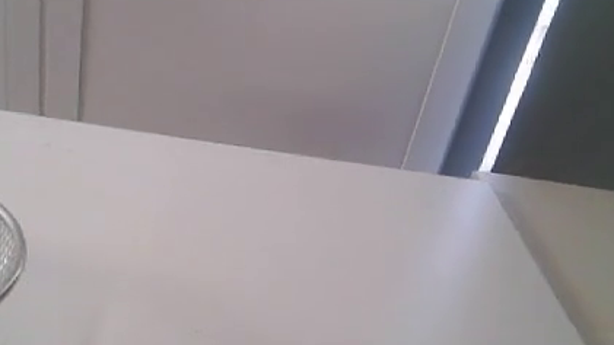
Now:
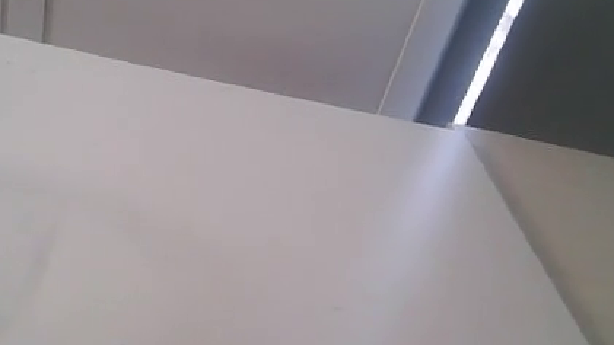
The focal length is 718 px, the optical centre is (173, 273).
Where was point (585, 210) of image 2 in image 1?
[613, 255]
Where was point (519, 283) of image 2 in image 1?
[546, 339]
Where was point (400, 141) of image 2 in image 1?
[424, 197]
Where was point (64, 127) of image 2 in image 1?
[103, 208]
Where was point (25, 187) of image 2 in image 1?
[69, 272]
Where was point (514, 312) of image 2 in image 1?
out of view
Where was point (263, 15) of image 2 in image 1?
[286, 73]
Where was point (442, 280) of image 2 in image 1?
[469, 341]
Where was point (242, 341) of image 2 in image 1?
out of view
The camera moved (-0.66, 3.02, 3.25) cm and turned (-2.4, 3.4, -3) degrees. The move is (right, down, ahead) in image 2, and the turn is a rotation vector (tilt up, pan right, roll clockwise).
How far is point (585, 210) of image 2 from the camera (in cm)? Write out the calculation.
In image 1: (613, 255)
Lens distortion: small
Without the rotation = (613, 255) rotated by (2.4, -3.4, 3) degrees = (558, 247)
Parallax in y = 247 - 210 = 37 px
Pixels from centre = 247 - 273 = -26 px
Depth = (focal length * move down - pixels from centre * move ahead) / parallax = (718 * 3.02 - (-26) * 3.25) / 37 = (2168.36 - (-84.5)) / 37 = 2252.86 / 37 = 60.9 cm
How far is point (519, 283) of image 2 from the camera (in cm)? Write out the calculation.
In image 1: (546, 339)
Lens distortion: small
Without the rotation = (546, 339) rotated by (2.4, -3.4, 3) degrees = (489, 325)
Parallax in y = 325 - 283 = 42 px
Pixels from centre = 325 - 273 = 52 px
Depth = (focal length * move down - pixels from centre * move ahead) / parallax = (718 * 3.02 - 52 * 3.25) / 42 = (2168.36 - 169) / 42 = 1999.36 / 42 = 47.6 cm
